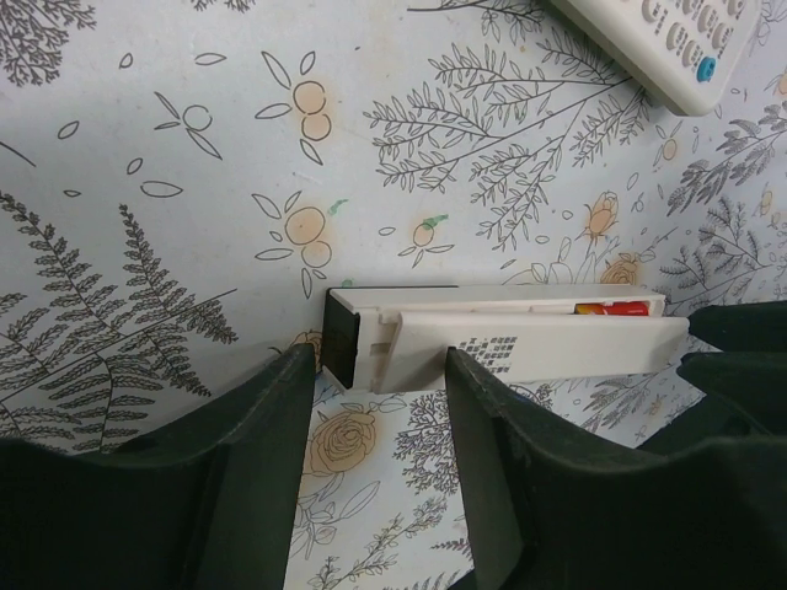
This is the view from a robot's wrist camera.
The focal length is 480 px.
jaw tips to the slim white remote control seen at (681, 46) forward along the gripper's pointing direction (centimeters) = 9.4
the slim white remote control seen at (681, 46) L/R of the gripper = right
